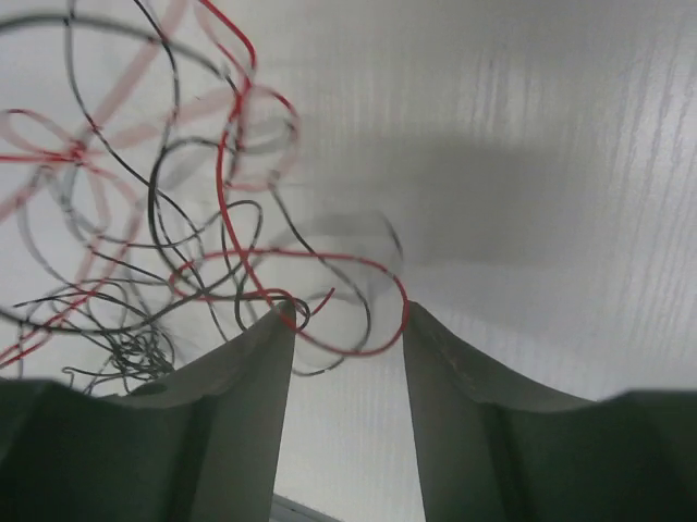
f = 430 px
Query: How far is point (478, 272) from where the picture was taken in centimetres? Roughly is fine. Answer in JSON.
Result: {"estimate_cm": 16}
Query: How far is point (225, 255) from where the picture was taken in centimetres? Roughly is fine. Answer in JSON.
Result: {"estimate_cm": 20}
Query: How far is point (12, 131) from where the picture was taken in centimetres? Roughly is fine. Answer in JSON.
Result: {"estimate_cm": 24}
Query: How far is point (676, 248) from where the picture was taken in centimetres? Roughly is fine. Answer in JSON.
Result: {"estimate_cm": 13}
